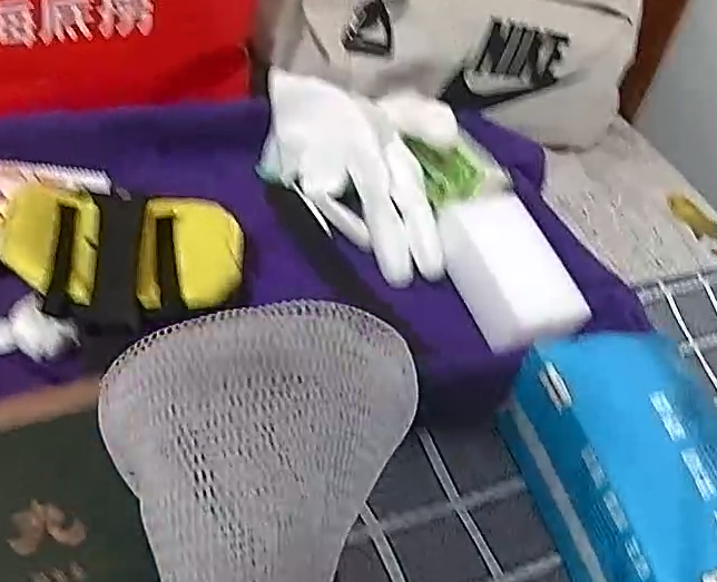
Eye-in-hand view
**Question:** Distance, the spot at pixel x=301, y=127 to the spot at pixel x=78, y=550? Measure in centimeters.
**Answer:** About 26.5 centimeters

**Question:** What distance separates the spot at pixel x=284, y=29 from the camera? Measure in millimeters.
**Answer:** About 428 millimeters

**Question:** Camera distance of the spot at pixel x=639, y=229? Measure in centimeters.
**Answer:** About 49.2 centimeters

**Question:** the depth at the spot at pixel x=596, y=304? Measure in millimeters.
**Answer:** About 350 millimeters

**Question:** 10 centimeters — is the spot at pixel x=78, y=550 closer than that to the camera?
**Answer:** No

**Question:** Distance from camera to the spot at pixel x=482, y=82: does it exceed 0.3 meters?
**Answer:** Yes

